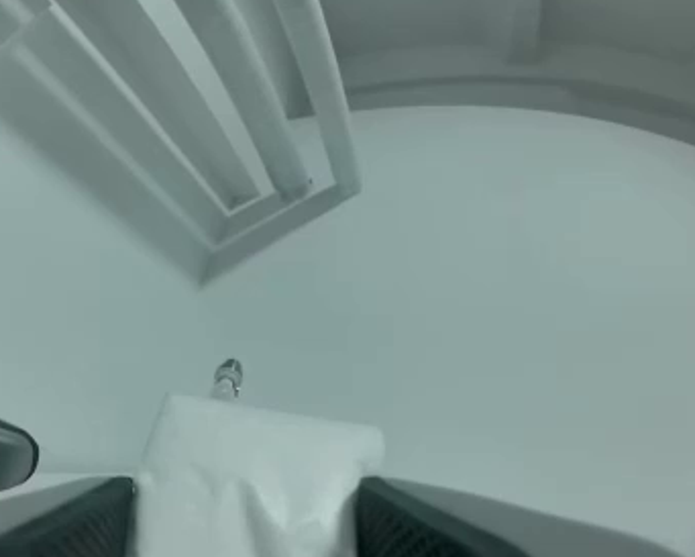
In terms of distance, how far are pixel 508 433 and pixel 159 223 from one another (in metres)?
1.12

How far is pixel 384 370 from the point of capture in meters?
0.81

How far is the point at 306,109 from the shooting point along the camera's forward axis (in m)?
1.55

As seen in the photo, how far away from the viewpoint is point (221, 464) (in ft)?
0.26

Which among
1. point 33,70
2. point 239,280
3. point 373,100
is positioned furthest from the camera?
point 373,100

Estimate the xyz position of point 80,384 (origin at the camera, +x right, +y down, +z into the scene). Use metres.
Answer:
(-0.659, 0.260, 0.546)

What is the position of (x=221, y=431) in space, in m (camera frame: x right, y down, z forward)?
(-0.038, 0.049, 0.084)

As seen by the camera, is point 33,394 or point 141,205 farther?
point 141,205

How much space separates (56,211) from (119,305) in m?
0.31

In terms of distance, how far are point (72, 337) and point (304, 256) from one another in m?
0.75

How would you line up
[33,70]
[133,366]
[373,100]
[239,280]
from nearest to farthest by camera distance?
[33,70]
[133,366]
[239,280]
[373,100]

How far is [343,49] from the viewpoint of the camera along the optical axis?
6.439 feet

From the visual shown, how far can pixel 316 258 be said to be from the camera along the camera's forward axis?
1.02 m

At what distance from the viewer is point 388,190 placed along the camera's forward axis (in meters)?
1.12

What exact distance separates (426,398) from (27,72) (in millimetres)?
1242

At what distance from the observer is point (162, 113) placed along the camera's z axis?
82.3 centimetres

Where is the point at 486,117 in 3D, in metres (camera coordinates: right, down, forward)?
(0.580, -0.640, 1.238)

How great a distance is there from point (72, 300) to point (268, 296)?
590 mm

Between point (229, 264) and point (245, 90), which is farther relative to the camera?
point (229, 264)

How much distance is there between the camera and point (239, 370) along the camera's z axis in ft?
1.92

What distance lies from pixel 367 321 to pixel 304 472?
2.654 feet

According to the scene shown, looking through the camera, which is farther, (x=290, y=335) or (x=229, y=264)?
(x=229, y=264)

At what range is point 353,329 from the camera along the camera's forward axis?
88.2 centimetres
